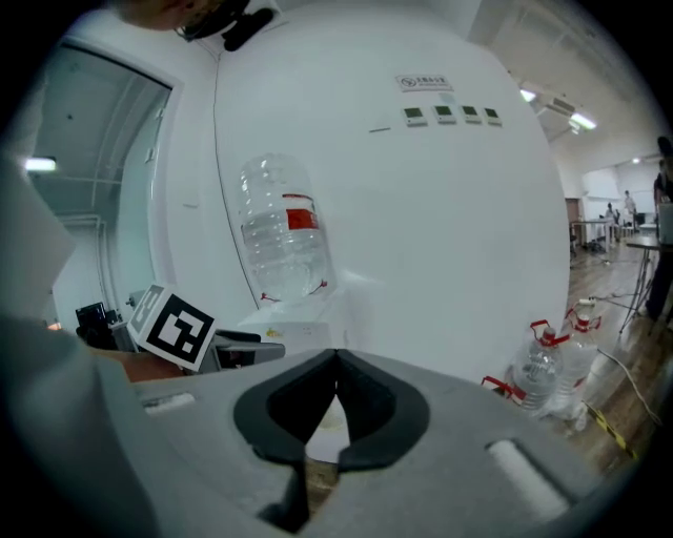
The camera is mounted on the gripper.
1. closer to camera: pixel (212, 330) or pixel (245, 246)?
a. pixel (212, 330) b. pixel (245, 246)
a. pixel (212, 330)
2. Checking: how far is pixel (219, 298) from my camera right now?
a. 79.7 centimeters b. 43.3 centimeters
a. 79.7 centimeters
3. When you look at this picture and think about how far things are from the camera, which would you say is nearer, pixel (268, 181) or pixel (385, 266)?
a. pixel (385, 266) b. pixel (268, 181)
b. pixel (268, 181)
